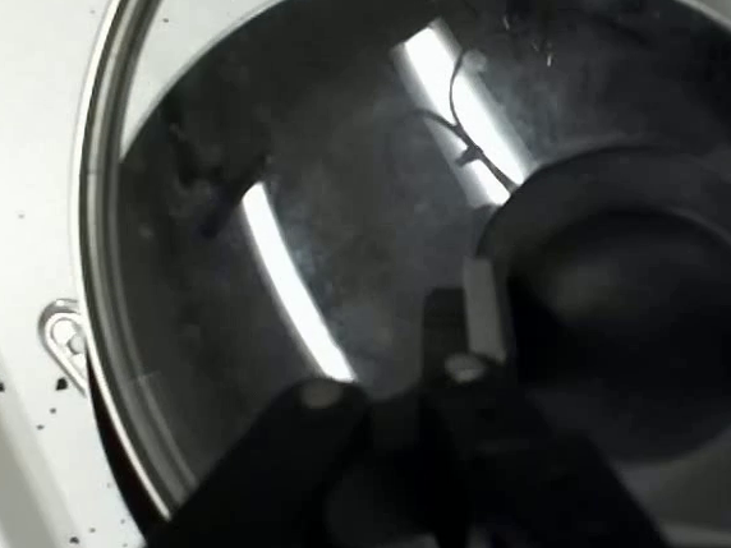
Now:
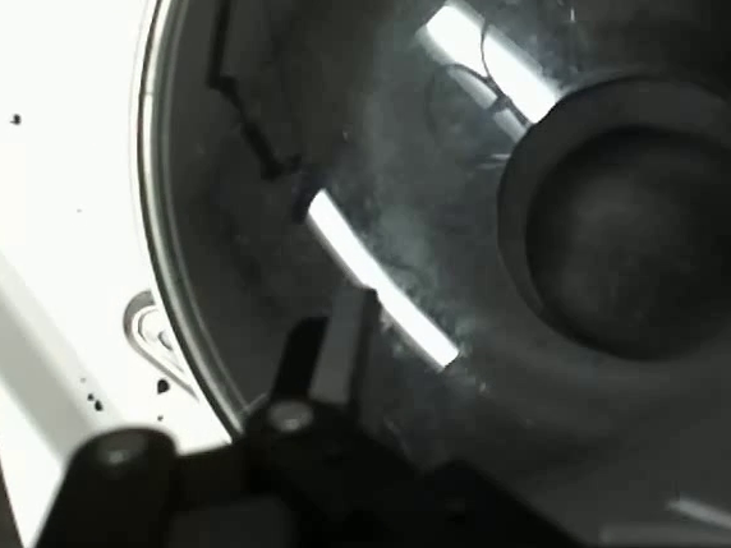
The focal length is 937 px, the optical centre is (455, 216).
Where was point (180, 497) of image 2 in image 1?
on the gripper
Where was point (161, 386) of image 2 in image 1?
[60, 383]
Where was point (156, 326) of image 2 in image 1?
[66, 333]
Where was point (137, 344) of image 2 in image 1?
[47, 343]
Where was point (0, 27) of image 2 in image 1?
out of view
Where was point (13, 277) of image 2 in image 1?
out of view
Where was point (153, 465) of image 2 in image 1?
on the gripper
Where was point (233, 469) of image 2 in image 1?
on the gripper
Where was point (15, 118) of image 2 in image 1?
out of view
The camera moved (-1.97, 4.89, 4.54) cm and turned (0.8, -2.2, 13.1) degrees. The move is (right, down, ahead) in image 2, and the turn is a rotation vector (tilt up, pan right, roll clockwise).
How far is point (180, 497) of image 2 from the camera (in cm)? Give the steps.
Match in image 1: it moves with the camera, so can't triangulate
Depth by eye: about 10.3 cm
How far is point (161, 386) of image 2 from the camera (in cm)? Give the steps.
Match in image 1: (60, 383)
Lens distortion: small
Corrected for the turn = (60, 383) rotated by (-0.8, 2.2, -13.1) degrees = (149, 474)
Disparity in y = 474 - 386 = 88 px
Pixels from centre = 474 - 216 = 258 px
Depth = (focal length * move down - pixels from centre * move ahead) / disparity = (937 * 4.89 - 258 * 4.54) / 88 = (4581.93 - 1171.32) / 88 = 3410.61 / 88 = 38.8 cm
